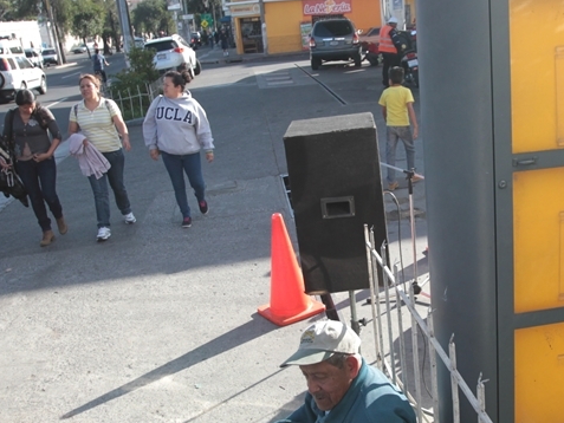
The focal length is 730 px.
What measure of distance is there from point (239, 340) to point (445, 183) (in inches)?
133

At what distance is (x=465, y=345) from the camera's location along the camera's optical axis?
252 cm

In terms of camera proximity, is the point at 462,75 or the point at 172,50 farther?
the point at 172,50

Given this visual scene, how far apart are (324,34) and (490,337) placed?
85.4 feet

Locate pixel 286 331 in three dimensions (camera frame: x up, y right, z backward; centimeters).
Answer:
(-92, 5, -558)

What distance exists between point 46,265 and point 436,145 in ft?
19.9

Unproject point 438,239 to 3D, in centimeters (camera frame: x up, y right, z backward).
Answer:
(-10, 55, -252)

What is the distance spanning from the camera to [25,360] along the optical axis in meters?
5.61

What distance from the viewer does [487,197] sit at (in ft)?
7.67

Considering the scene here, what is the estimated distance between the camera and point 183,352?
542 cm

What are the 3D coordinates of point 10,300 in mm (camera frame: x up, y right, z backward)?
(-806, -2390, -6890)

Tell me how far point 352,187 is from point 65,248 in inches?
187

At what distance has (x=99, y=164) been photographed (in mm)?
7951

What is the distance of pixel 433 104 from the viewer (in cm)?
238

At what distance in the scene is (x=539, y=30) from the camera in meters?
2.29

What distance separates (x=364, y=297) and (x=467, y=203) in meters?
3.78

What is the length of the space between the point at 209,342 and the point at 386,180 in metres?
4.65

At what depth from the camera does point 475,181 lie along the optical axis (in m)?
2.34

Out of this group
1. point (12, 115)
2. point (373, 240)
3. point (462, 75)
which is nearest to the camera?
point (462, 75)

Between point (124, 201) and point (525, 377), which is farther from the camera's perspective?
point (124, 201)

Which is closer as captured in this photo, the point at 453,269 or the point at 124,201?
the point at 453,269

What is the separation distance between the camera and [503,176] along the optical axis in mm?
2321

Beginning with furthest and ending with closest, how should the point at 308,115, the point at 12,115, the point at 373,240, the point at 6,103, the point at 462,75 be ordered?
1. the point at 6,103
2. the point at 308,115
3. the point at 12,115
4. the point at 373,240
5. the point at 462,75
